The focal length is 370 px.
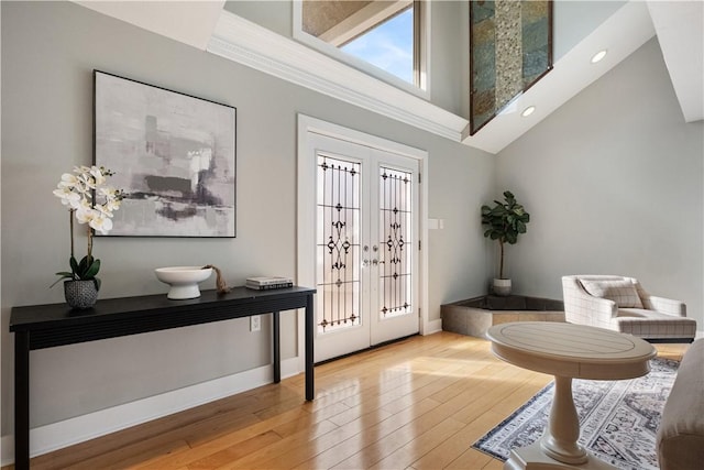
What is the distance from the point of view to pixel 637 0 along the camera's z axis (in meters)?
3.62

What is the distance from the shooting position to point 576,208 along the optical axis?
4828mm

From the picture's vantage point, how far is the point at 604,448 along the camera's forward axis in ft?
6.47

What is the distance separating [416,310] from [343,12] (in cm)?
326

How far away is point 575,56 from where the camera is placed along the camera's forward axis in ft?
13.5

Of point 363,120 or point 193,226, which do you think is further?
point 363,120

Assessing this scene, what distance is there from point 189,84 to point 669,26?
11.4ft

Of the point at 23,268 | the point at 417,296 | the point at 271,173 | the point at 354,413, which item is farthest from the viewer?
the point at 417,296

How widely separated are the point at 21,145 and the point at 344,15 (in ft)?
9.62

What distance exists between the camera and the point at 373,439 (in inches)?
82.0

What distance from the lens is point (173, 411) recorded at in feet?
7.89

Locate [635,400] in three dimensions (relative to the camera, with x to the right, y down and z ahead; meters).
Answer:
(1.95, 1.13, 2.57)

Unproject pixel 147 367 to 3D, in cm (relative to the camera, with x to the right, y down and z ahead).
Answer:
(-127, 82, 233)

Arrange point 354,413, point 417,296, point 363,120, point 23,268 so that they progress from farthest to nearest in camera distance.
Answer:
point 417,296, point 363,120, point 354,413, point 23,268

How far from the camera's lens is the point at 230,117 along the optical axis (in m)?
2.68

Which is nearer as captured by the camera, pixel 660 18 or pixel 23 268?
pixel 23 268

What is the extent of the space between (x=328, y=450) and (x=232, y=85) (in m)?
2.47

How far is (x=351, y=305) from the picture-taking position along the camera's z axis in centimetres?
364

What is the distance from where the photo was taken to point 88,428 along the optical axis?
6.90 ft

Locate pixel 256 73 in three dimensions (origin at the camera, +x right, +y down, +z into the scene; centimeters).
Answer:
(-73, -124, 286)

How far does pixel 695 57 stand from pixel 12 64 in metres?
4.71

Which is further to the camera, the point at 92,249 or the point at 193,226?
the point at 193,226

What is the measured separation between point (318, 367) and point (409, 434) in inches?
51.3
